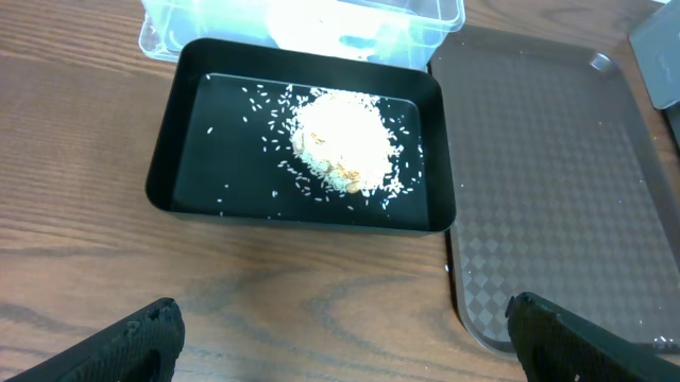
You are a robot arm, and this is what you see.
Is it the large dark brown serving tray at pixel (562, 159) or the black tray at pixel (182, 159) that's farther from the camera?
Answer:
The large dark brown serving tray
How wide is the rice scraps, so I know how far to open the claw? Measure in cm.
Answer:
11.6 centimetres
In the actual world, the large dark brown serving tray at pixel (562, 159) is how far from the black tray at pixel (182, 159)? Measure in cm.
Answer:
43.3 centimetres
